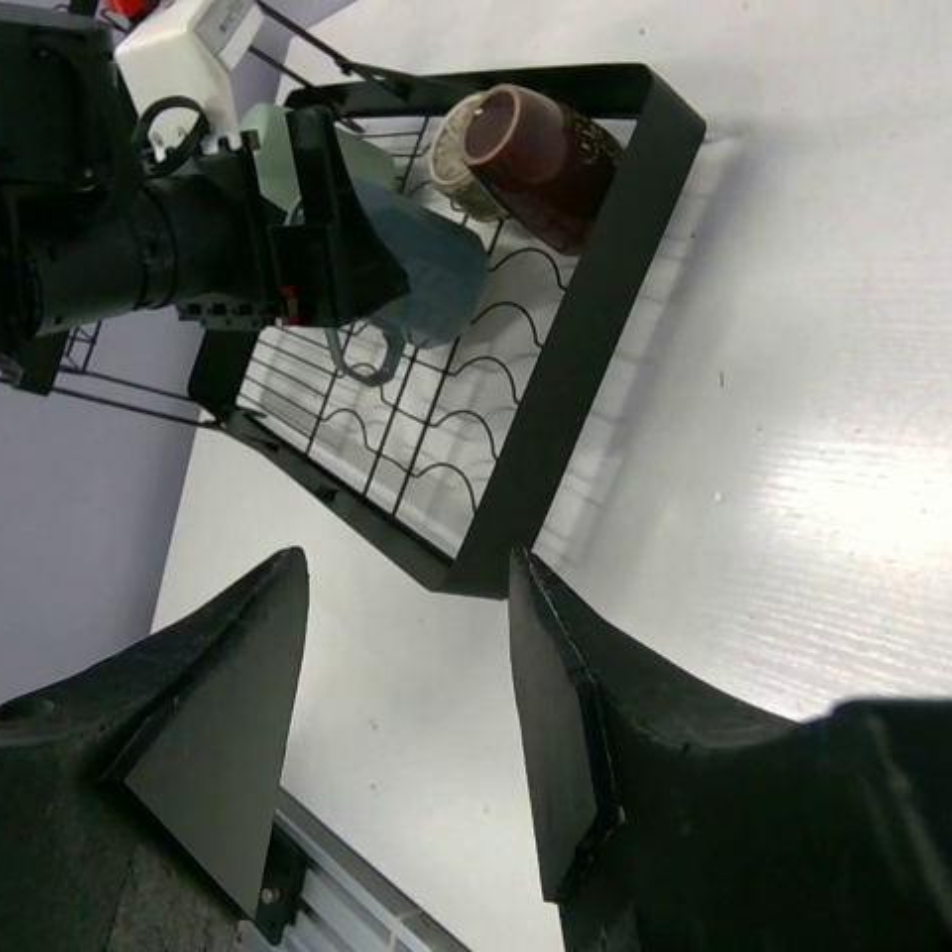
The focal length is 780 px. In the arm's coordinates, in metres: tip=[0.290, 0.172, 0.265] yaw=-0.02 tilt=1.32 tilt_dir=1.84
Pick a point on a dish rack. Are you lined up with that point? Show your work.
Dish rack: at (441, 465)
Where the gripper would land, going straight down: (896, 648)
Error right in the image ≈ -0.243 m
Error up in the image ≈ 0.132 m
Image right, in the arm's axes = (cos(yaw), sin(yaw)) = (cos(-0.02), sin(-0.02)) = (1.000, -0.020)
Image up, in the arm's axes = (-sin(yaw), cos(yaw)) = (0.020, 1.000)
Move = error right × image right + error up × image up = -0.243 × (1.000, -0.020) + 0.132 × (0.020, 1.000) = (-0.240, 0.137) m
Target = tip + move = (0.290, 0.172) + (-0.240, 0.137) = (0.050, 0.309) m
Distance to move = √((-0.240)² + 0.137²) = 0.276 m
Lined up (within 0.02 m)? 0.276 ≥ 0.02, so no
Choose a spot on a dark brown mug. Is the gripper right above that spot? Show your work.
Dark brown mug: at (542, 157)
Where the gripper would land, going straight down: (896, 648)
Error right in the image ≈ -0.083 m
Error up in the image ≈ 0.229 m
Image right, in the arm's axes = (cos(yaw), sin(yaw)) = (cos(-0.02), sin(-0.02)) = (1.000, -0.020)
Image up, in the arm's axes = (-sin(yaw), cos(yaw)) = (0.020, 1.000)
Move = error right × image right + error up × image up = -0.083 × (1.000, -0.020) + 0.229 × (0.020, 1.000) = (-0.078, 0.231) m
Target = tip + move = (0.290, 0.172) + (-0.078, 0.231) = (0.212, 0.403) m
Distance to move = √((-0.078)² + 0.231²) = 0.244 m
Lined up (within 0.02 m)? 0.244 ≥ 0.02, so no
